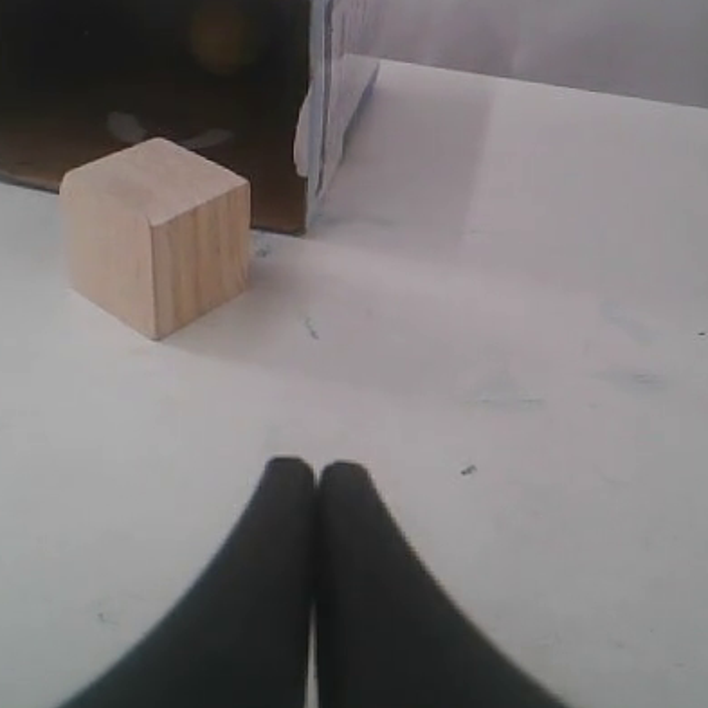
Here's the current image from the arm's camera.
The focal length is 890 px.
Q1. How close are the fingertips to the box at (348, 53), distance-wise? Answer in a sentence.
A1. The straight-line distance between the gripper tips and the box at (348, 53) is 42.2 centimetres.

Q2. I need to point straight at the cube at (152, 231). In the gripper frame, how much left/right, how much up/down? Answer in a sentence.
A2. In the gripper's own frame, pointing the fingers straight at the cube at (152, 231) calls for a shift of 6.4 centimetres left and 3.2 centimetres down.

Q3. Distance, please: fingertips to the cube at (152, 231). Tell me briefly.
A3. Distance from the fingertips to the cube at (152, 231): 26.0 centimetres.

